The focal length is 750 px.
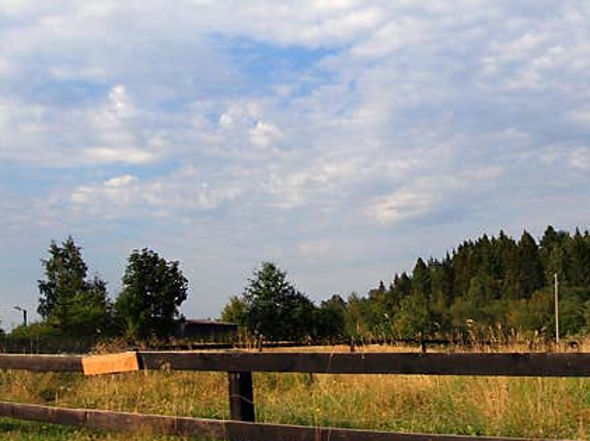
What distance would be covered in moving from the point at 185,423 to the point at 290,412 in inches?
97.2

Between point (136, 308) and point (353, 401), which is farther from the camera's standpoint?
point (136, 308)

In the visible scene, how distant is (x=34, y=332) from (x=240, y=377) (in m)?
60.8

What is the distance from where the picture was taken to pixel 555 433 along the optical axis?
21.1 feet

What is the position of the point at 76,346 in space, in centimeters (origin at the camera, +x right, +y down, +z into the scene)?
(-917, 532, 3478)

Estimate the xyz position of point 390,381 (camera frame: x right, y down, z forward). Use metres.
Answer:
(1.23, 2.04, 9.66)

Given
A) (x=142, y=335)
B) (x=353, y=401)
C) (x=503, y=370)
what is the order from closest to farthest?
(x=503, y=370) → (x=353, y=401) → (x=142, y=335)

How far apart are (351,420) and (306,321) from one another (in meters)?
58.3

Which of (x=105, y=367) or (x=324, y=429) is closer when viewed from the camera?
(x=324, y=429)

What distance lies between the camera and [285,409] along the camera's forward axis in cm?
883

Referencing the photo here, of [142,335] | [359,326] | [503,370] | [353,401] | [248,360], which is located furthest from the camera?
[359,326]

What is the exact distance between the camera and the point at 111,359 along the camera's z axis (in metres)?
6.93

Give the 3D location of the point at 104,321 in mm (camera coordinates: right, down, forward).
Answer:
(-15963, 8498, 68973)

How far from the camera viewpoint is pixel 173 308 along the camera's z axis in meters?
73.0

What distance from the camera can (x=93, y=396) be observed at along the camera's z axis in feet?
37.1

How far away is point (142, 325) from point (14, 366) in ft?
203

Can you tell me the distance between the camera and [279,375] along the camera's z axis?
13.4 metres

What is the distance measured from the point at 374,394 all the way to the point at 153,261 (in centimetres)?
6472

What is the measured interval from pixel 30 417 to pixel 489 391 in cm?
443

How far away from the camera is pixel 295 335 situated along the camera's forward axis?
64782 millimetres

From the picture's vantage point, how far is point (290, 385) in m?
12.0

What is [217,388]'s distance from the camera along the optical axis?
38.4 feet

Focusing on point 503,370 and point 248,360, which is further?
point 248,360
